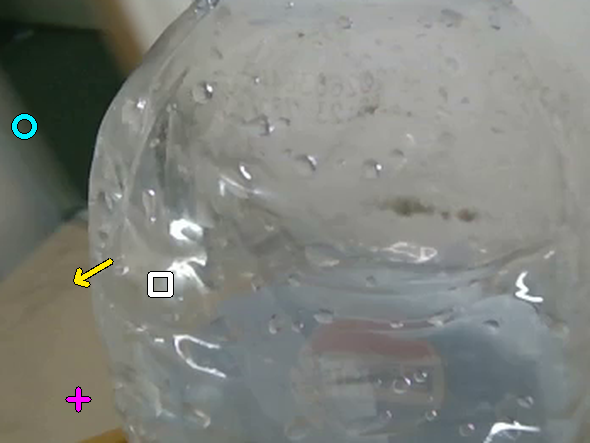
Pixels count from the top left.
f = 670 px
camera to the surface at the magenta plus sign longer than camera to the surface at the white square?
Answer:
Yes.
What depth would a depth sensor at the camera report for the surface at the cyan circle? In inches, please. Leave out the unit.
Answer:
36.5
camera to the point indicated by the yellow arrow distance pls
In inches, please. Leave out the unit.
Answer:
34.0
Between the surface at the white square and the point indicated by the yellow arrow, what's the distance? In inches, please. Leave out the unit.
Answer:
33.2
